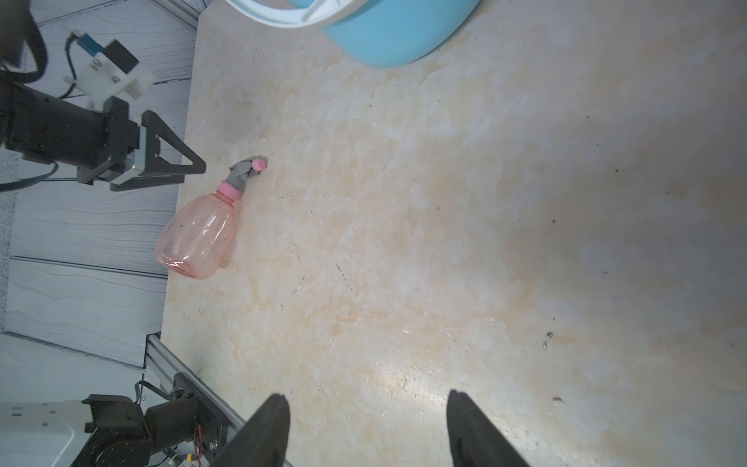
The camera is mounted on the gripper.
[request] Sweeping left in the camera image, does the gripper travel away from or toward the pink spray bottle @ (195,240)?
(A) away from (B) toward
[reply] B
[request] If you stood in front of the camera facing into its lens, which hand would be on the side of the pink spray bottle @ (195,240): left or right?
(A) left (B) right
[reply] B
